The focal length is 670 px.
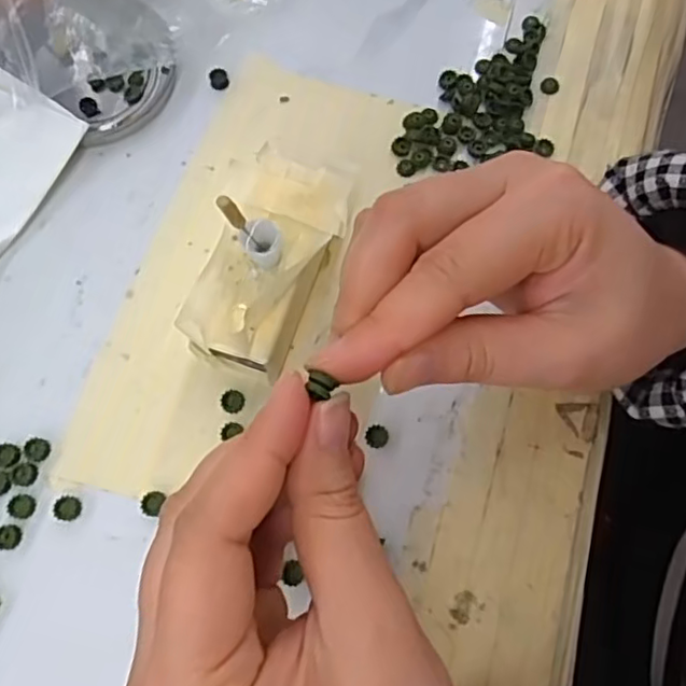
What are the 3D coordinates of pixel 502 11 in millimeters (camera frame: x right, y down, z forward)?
(78, -163, 313)

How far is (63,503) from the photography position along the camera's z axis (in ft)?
0.84

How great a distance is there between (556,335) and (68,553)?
7.49 inches

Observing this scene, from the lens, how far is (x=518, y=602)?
0.817 feet

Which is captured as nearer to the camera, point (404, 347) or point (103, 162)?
point (404, 347)

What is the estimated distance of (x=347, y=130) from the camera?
0.30 m

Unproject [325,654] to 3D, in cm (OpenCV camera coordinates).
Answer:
(-0.4, 7.0, 16.2)

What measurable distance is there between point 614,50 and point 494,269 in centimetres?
19.4

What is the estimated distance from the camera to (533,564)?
0.25m

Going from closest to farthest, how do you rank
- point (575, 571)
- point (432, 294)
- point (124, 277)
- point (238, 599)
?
point (238, 599), point (432, 294), point (575, 571), point (124, 277)

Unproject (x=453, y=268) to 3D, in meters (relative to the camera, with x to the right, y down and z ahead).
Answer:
(0.029, -0.020, 0.174)

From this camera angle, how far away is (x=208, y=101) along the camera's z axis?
11.83 inches

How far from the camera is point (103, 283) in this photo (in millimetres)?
280

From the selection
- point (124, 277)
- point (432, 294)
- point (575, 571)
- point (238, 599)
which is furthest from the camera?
point (124, 277)

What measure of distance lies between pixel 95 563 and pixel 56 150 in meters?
0.17

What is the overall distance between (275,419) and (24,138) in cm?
19.5

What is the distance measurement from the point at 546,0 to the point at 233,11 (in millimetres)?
151

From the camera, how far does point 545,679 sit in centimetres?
24.3

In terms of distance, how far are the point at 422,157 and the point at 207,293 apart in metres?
0.12

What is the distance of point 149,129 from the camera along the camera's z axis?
29.9cm

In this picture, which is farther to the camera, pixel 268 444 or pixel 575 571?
pixel 575 571

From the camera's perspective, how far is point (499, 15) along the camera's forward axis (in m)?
0.31
